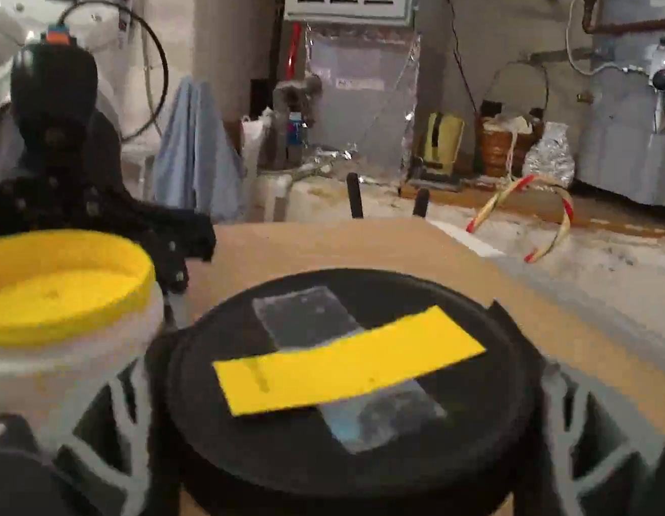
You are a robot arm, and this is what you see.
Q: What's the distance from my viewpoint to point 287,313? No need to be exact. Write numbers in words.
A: One hundred nine millimetres
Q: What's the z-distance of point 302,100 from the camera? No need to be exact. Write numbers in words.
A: One thousand four hundred ninety-three millimetres
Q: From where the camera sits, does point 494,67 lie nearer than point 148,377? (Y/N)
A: N
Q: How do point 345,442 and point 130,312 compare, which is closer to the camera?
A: Point 345,442
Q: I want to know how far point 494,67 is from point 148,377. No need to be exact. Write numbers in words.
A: One thousand nine hundred thirteen millimetres
